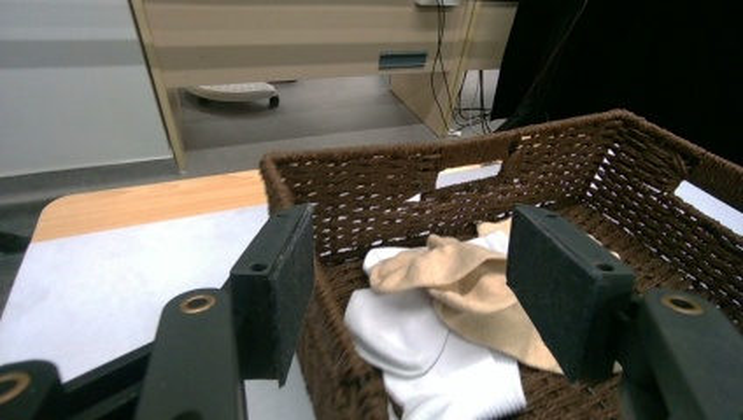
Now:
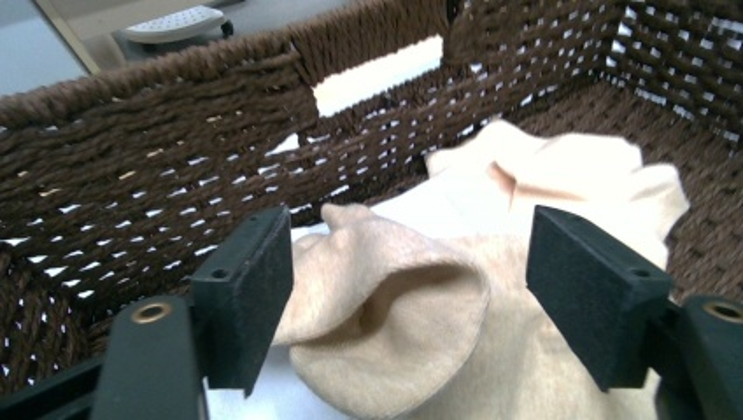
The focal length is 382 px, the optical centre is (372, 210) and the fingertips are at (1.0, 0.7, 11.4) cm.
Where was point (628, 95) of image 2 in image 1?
[597, 215]
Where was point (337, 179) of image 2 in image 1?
[428, 225]
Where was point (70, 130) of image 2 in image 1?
[339, 167]
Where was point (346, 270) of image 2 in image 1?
[454, 262]
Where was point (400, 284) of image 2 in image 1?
[485, 269]
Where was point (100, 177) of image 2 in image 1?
[334, 192]
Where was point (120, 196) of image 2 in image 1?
[335, 204]
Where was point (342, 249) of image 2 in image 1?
[450, 254]
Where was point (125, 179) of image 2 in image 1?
[342, 196]
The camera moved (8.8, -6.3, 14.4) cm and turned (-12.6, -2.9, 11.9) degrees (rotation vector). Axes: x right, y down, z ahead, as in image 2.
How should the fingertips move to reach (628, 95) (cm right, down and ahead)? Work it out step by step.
In image 1: (597, 215)
Lens distortion: small
Corrected for the turn = (597, 215) rotated by (12.6, 2.9, -11.9) degrees = (619, 77)
Shift in y = 77 - 95 = -18 px
Pixels from centre = 77 - 210 = -133 px
Depth = (focal length · move down - pixels from centre · move ahead) / shift = (382 · (-6.3) - (-133) · 14.4) / (-18) = (-2406.6 - (-1915.2)) / (-18) = -491.4 / (-18) = 27.3 cm
Right of the camera ≈ 18.6 cm
Down from the camera ≈ -8.3 cm
Offset = (right, down, depth) - fingertips = (18.6, -8.3, 27.3) - (1.0, 0.7, 11.4) = (17.6, -9.0, 15.9) cm
Would the fingertips close on that exact spot? no
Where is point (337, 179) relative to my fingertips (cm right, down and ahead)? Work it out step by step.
In image 1: (428, 225)
Lens distortion: small
Corrected for the turn = (428, 225) rotated by (12.6, 2.9, -11.9) degrees = (442, 126)
Shift in x = 442 - 337 = 105 px
Pixels from centre = 442 - 372 = 70 px
Depth = (focal length · move right - pixels from centre · move ahead) / shift = (382 · 8.8 - 70 · 14.4) / 105 = (3361.6 - 1008) / 105 = 2353.6 / 105 = 22.4 cm
Right of the camera = (x - centre x) · depth / focal length = (337 - 372) · 22.4 / 382 = -2.1 cm
Down from the camera = (y - centre y) · depth / focal length = (179 - 210) · 22.4 / 382 = -1.8 cm
Offset = (right, down, depth) - fingertips = (-2.1, -1.8, 22.4) - (1.0, 0.7, 11.4) = (-3.1, -2.5, 11.0) cm
Would the fingertips close on that exact spot? no
